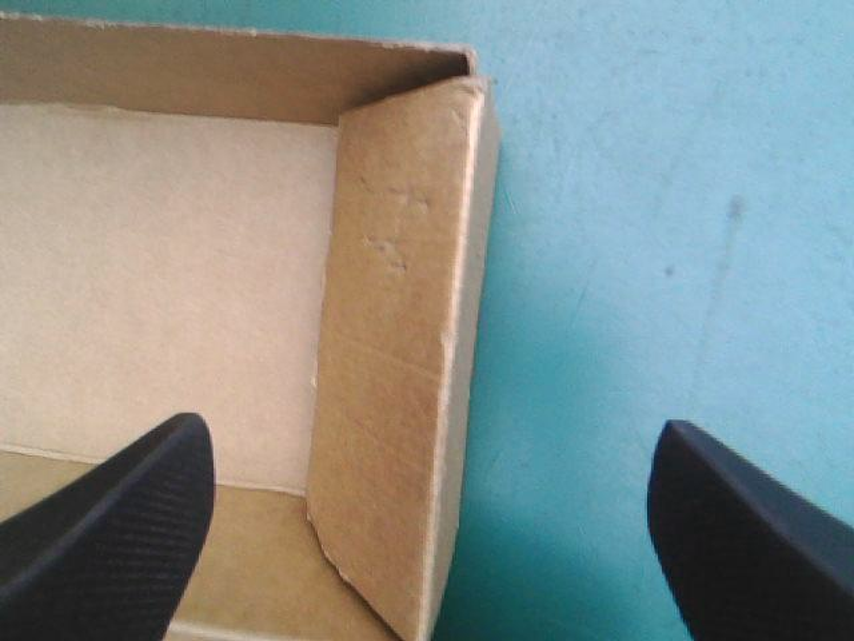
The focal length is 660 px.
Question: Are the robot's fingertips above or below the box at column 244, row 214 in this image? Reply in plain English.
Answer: In the image, the robot's fingertips are below the box at column 244, row 214.

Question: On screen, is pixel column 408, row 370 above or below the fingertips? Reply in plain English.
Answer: In the picture, pixel column 408, row 370 is above the fingertips.

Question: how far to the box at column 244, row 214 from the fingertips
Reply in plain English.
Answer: Something like 0.221m.

